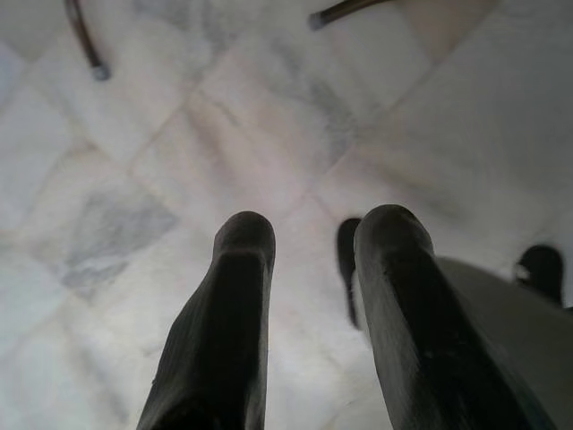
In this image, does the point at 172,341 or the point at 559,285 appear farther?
the point at 559,285

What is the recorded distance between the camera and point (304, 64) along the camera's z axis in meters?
0.59

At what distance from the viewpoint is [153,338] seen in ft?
2.07

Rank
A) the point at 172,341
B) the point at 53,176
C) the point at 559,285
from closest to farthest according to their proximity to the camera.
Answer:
the point at 172,341, the point at 559,285, the point at 53,176

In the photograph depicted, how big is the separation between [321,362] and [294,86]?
45.6 centimetres

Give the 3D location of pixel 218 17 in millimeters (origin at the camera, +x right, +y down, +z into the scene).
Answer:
(-116, -319, 595)

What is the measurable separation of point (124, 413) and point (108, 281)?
9.32 inches

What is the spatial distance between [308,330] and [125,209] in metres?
0.37

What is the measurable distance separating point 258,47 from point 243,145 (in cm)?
16.0

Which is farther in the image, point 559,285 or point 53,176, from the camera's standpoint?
point 53,176

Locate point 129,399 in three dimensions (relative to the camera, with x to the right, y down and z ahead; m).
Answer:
(-0.283, 0.330, 0.642)

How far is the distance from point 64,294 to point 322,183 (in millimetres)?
493

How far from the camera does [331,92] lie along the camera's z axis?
0.58 metres

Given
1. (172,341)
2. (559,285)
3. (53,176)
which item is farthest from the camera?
(53,176)

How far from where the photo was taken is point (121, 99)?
2.019 feet

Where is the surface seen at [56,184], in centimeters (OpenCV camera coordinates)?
(-40.6, -5.1, 63.5)

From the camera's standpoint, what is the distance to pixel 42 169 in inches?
25.05

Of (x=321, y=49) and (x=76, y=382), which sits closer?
(x=321, y=49)

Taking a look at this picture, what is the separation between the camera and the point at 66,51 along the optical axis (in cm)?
61.9

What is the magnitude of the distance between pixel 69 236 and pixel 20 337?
0.688 feet

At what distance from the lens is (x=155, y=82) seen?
60.9 centimetres

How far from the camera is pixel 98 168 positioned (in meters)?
0.63

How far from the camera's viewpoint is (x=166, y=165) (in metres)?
0.61
